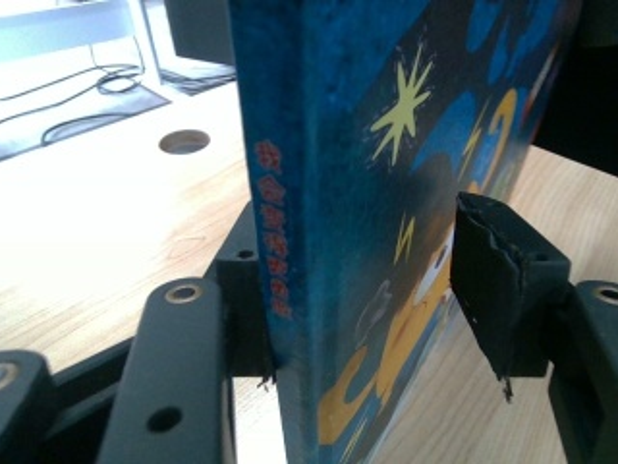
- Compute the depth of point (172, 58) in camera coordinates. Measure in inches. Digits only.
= 86.0
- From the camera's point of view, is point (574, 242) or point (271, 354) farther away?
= point (574, 242)
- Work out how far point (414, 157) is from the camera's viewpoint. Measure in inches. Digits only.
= 2.9
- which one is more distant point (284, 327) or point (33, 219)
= point (33, 219)
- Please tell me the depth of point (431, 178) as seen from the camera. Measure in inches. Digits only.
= 3.4
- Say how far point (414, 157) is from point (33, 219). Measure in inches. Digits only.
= 14.1
